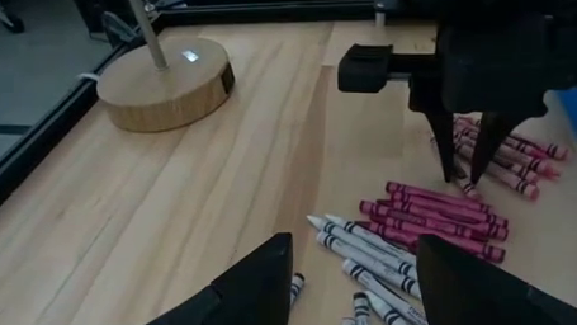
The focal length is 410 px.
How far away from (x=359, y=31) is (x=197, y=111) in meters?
0.236

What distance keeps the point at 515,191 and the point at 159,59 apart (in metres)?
0.359

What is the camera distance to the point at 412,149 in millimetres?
343

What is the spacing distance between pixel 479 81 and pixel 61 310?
294mm

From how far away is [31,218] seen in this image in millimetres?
353

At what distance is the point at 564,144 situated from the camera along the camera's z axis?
319 mm

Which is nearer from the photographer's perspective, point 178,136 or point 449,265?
point 449,265

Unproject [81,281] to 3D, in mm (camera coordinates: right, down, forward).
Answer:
(-145, 84, 296)

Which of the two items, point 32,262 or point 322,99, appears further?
point 322,99

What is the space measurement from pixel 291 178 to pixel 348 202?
5.6 centimetres

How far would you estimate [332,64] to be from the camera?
46.9 cm

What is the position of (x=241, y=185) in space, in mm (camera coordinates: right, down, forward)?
(-38, 20, 343)

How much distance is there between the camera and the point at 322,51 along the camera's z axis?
19.47 inches

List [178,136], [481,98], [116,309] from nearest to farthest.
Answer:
[481,98] < [116,309] < [178,136]

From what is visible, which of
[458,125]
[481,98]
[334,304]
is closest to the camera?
[481,98]

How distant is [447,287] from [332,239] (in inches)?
7.85

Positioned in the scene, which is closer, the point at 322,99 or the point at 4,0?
the point at 322,99

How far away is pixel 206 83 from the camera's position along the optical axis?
1.363 ft

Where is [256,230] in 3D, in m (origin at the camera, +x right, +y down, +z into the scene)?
(-0.023, 0.050, 0.305)

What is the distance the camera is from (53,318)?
27.7 cm

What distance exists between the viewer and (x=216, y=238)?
0.306m

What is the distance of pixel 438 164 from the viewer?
326 mm

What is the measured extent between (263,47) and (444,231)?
1.128ft
